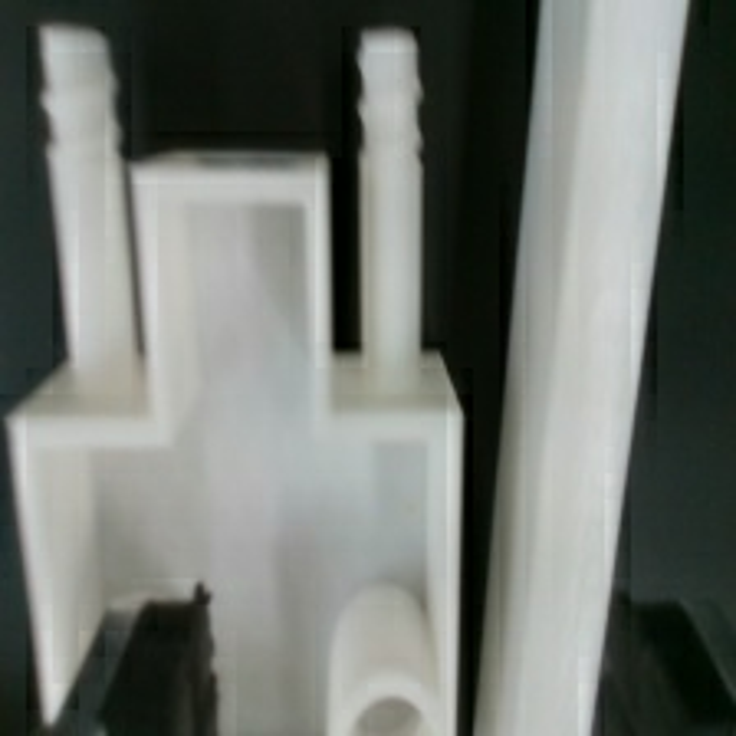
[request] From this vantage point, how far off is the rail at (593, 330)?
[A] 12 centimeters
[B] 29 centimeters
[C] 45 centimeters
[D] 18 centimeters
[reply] [A]
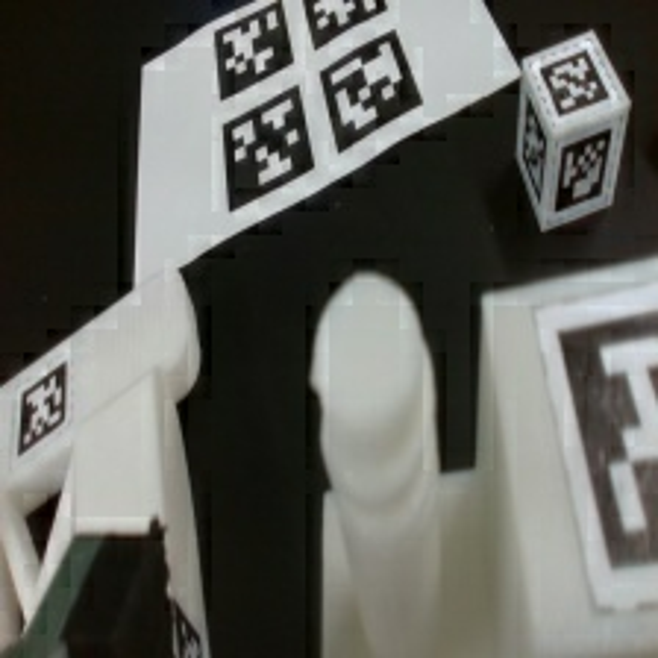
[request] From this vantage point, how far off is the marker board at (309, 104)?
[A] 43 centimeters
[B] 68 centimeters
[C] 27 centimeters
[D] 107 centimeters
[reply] [C]
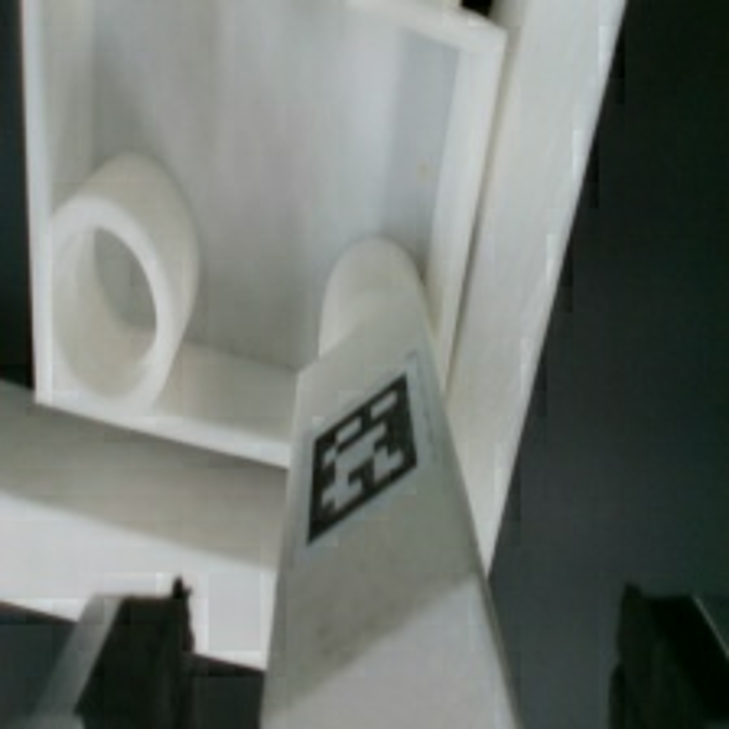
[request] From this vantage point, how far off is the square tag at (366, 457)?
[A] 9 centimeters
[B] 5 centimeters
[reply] [A]
